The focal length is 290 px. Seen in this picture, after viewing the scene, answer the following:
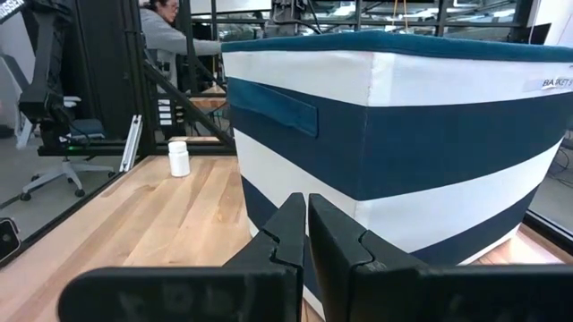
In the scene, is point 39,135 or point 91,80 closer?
point 39,135

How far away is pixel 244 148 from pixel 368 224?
19.7 centimetres

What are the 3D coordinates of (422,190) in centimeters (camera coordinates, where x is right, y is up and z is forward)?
(10.2, -2.2, 21.5)

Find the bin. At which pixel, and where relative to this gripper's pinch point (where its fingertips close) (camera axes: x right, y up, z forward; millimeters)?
(404,161), offset (69, 18, 84)

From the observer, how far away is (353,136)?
0.182 m

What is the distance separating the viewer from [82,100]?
116.31 inches

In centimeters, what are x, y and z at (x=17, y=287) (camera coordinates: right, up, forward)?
(-30.0, -14.3, 32.4)

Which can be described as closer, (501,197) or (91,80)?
(501,197)

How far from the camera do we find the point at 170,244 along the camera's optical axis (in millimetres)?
404

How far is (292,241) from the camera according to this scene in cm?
6.9

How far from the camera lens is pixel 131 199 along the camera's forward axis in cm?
52.7

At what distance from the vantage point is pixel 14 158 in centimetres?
303.2

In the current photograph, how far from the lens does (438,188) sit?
22.4 cm

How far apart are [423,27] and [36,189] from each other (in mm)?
4728

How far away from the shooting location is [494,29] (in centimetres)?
367.5

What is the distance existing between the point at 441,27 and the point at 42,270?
4.746 metres

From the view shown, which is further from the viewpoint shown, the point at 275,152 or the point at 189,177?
the point at 189,177

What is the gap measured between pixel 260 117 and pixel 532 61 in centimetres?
21.7
